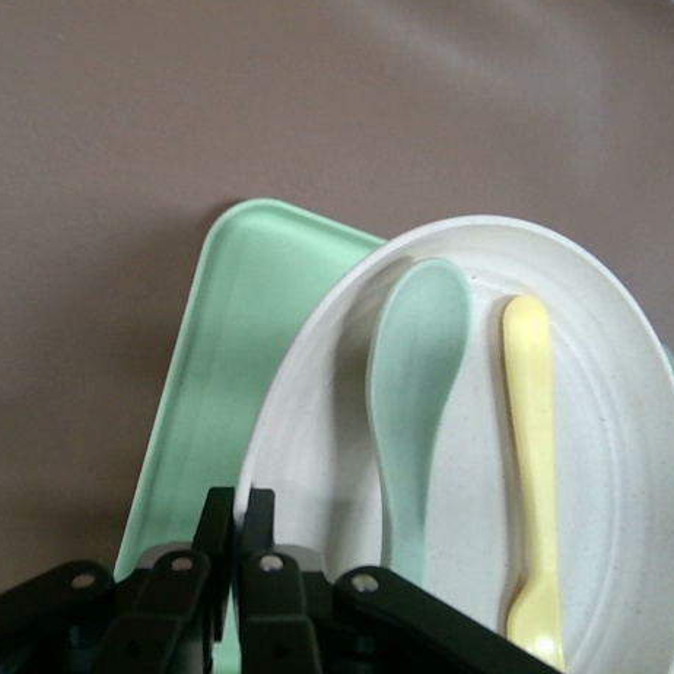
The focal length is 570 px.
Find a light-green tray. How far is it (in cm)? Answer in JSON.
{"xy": [273, 257], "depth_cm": 30.2}
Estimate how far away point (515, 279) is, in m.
0.199
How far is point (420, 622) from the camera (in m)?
0.099
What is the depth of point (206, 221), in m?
0.291
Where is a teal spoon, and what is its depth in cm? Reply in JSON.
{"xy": [422, 327], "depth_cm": 17.8}
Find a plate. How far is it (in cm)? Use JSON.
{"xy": [626, 463], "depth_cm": 22.2}
